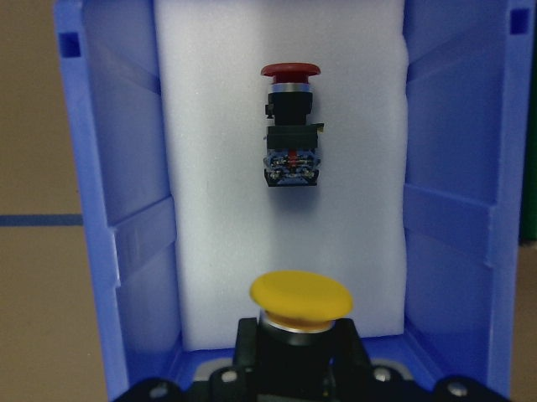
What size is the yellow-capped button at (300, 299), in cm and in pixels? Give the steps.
True size ≈ 3.9 cm
Edge pixels: (250, 291), (351, 308)
Size in the image = sqrt((351 - 250)^2 + (308 - 291)^2) = 102 px
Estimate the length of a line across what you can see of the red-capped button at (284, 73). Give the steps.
True size ≈ 3.8 cm
Edge pixels: (261, 73), (320, 73)
Size in the image = 320 - 261 = 59 px
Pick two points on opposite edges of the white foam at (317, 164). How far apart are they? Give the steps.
True size ≈ 16.9 cm
Edge pixels: (170, 175), (405, 158)
Size in the image = sqrt((405 - 170)^2 + (175 - 158)^2) = 236 px
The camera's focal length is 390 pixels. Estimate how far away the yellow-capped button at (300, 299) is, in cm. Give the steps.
Distance = focal length * true size / size in the image = 390 * 3.9 / 102 = 14.9 cm
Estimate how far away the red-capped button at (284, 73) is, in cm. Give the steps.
Distance = focal length * true size / size in the image = 390 * 3.8 / 59 = 25.1 cm
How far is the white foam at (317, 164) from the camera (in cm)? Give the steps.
Distance = focal length * true size / size in the image = 390 * 16.9 / 236 = 27.9 cm
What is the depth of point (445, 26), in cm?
21.4
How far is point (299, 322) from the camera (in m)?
0.138
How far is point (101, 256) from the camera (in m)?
0.181
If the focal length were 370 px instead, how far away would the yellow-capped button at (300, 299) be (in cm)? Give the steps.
Distance = focal length * true size / size in the image = 370 * 3.9 / 102 = 14.1 cm
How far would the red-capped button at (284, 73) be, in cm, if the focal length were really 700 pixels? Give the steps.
Distance = focal length * true size / size in the image = 700 * 3.8 / 59 = 45.1 cm
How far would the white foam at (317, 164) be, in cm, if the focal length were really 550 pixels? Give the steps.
Distance = focal length * true size / size in the image = 550 * 16.9 / 236 = 39.4 cm
